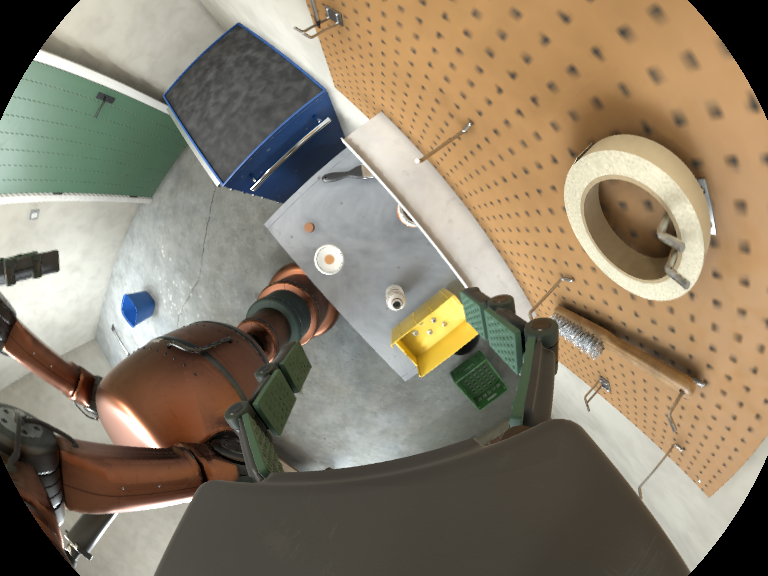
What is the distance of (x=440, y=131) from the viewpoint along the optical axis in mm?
301

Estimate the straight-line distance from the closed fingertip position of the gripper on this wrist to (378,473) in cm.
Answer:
12.5

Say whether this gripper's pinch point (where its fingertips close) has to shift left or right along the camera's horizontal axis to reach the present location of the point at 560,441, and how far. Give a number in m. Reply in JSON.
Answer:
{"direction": "right", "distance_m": 0.031}

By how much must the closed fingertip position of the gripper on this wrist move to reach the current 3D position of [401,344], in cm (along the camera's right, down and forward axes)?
(5.9, 15.3, 64.8)

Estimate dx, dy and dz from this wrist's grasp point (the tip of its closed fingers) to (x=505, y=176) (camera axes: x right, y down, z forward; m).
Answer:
(0.145, -0.165, 0.088)

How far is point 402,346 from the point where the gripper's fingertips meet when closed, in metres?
0.66

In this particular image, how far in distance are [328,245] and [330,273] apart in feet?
0.29

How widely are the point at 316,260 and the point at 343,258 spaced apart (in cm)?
8.9

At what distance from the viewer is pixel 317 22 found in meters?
0.19

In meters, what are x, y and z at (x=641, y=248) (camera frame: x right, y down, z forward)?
(0.206, -0.032, 0.125)

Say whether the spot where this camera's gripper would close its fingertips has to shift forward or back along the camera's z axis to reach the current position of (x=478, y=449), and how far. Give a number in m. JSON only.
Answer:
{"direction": "back", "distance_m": 0.127}

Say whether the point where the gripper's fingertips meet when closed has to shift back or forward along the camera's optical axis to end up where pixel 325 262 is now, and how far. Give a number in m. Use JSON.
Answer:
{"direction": "forward", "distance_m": 0.624}

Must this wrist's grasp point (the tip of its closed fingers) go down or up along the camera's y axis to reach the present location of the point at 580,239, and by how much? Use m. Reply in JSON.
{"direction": "up", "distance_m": 0.071}

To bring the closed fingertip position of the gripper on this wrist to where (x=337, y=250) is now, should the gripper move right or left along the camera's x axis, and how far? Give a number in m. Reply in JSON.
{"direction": "left", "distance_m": 0.146}

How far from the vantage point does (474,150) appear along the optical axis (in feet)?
0.89

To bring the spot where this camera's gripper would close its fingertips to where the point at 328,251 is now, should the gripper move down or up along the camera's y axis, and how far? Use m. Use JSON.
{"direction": "up", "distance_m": 0.149}

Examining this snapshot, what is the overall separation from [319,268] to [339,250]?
8.8cm

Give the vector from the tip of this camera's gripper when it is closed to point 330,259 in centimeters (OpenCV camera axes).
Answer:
(-16.9, -12.4, 62.2)

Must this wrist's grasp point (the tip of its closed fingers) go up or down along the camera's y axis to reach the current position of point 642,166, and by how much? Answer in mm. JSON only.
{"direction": "up", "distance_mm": 93}

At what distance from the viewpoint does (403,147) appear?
42.2 cm
